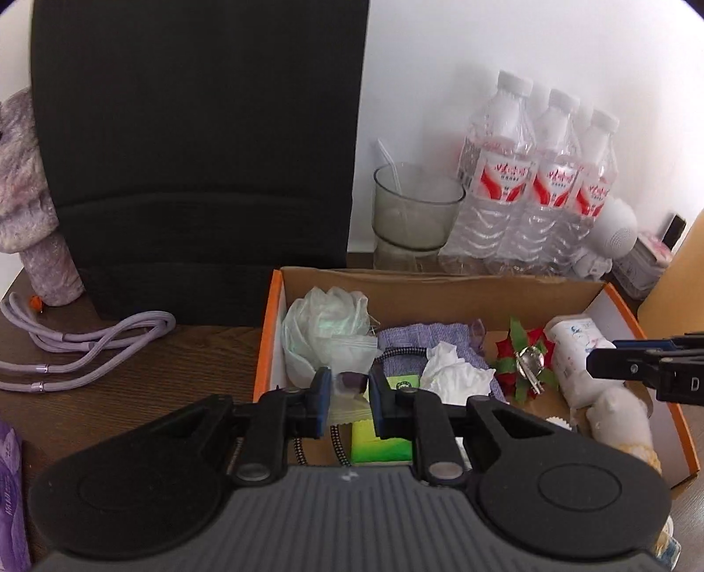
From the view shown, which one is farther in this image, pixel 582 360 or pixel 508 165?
pixel 508 165

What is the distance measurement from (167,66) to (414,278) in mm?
229

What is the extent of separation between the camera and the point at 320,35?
0.13 m

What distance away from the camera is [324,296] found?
0.757ft

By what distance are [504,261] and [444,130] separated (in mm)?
159

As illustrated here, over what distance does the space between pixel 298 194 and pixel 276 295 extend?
2.66 inches

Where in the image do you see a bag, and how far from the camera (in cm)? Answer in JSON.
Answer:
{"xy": [347, 351], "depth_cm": 20.9}

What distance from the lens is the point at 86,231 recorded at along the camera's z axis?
204 mm

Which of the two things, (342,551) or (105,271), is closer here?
(342,551)

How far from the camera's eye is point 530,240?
1.030ft

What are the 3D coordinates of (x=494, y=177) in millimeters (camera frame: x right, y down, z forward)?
(128, -105, 261)

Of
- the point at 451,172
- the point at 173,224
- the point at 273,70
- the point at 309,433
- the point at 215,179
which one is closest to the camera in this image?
the point at 309,433

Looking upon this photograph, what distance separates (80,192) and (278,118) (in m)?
0.17

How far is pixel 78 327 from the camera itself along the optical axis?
0.25m

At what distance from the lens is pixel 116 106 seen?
0.15 meters

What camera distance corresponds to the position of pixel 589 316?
283mm

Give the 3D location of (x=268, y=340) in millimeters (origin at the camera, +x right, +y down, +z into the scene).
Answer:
(-48, 27, 186)

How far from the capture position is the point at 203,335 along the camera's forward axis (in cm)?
26.9
